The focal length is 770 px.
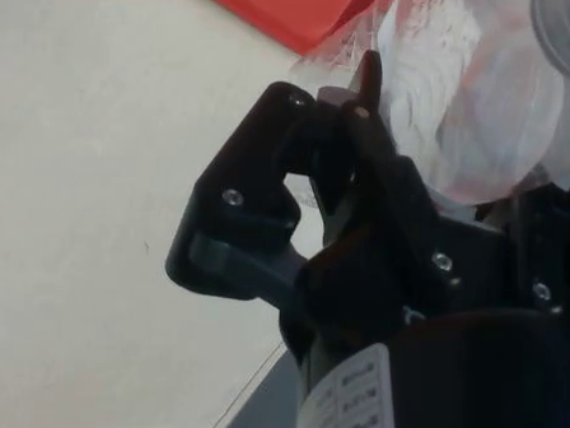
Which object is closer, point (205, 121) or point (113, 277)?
point (205, 121)

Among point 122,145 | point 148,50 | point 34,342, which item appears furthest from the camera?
point 34,342

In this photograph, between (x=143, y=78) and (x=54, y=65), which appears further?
(x=143, y=78)

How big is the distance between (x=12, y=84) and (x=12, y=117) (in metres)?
0.021

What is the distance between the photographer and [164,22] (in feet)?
1.474

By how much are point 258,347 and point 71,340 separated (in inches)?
9.03

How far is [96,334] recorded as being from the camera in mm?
589

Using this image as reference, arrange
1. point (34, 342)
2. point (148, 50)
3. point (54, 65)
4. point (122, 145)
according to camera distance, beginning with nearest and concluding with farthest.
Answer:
1. point (54, 65)
2. point (148, 50)
3. point (122, 145)
4. point (34, 342)

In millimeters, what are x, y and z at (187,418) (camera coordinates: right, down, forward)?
(-94, 199, 761)

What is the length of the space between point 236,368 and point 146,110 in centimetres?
35.3

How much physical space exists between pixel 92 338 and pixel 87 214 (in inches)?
4.96

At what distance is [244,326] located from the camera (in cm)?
72.0

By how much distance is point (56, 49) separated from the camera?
0.417 m

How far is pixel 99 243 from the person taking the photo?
0.531m

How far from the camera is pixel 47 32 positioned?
40.8 cm

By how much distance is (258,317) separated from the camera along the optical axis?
0.727 metres

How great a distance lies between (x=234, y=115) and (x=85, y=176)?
11.0 cm

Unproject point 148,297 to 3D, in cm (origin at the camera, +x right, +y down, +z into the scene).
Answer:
(-10.5, 6.4, 60.1)

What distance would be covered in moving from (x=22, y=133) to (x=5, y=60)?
0.047 meters

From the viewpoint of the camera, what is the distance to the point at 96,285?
0.555 m

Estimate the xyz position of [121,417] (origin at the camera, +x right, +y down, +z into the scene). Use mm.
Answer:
(-142, 176, 684)

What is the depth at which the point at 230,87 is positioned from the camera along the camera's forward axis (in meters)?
0.516

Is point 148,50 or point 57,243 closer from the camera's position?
point 148,50
